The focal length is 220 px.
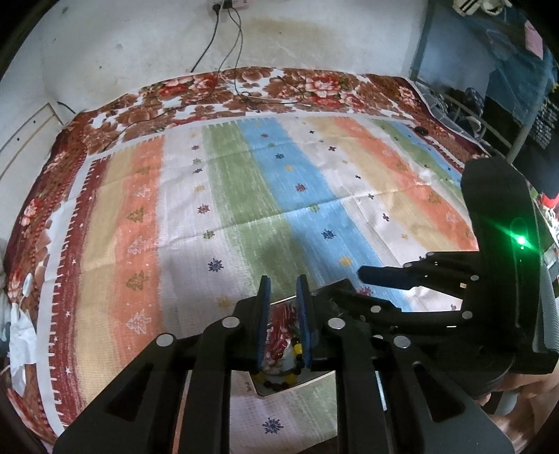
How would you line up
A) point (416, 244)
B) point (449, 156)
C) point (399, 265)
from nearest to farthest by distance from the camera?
point (399, 265) → point (416, 244) → point (449, 156)

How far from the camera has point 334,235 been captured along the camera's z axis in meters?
0.357

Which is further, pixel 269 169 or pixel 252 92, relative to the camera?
pixel 252 92

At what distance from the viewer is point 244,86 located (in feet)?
2.492

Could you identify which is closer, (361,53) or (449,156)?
(449,156)

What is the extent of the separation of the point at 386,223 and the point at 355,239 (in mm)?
88

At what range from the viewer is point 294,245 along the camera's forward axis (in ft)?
1.116

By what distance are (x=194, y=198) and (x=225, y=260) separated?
0.497 feet

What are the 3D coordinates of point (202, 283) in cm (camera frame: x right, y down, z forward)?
(-11.5, 7.5, 28.2)

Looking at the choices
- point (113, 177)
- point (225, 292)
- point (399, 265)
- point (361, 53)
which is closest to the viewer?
point (225, 292)

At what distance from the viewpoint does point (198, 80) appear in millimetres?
740

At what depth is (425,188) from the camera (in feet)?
1.564

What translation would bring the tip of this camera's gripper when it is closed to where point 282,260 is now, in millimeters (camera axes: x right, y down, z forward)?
(-1, 11, 192)

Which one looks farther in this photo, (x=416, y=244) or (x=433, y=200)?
(x=433, y=200)

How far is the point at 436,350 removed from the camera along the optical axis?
7.4 cm

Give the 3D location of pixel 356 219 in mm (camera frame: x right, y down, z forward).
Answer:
(137, -20, 384)

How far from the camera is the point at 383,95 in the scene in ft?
2.948

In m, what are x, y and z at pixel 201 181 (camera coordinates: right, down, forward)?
(-0.168, -0.101, 0.413)

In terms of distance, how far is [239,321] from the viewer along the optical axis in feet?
0.255

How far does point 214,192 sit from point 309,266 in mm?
227

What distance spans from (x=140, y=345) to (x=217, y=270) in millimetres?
159

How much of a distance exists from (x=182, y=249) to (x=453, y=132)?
1.369 metres

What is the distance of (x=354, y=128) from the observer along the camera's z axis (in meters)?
0.644

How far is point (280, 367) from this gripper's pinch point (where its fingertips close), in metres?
0.154

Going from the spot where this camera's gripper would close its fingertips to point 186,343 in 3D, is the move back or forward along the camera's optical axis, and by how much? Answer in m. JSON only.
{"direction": "back", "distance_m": 0.062}

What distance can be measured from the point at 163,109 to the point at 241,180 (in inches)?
21.72

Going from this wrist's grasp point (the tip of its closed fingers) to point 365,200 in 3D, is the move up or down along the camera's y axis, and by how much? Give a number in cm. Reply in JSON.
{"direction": "up", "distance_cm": 9.7}
